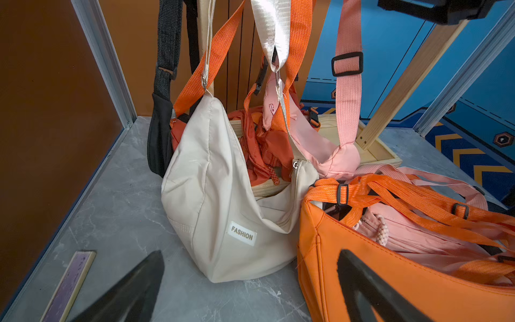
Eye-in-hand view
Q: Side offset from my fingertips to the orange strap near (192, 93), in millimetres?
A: 99 millimetres to the left.
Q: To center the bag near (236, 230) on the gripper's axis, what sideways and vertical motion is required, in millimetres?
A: 29 millimetres to the left, then 181 millimetres down.
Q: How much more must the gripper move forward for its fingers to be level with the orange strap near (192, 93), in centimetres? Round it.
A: 25 centimetres.
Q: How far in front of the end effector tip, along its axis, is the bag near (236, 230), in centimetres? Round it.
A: 18 centimetres.
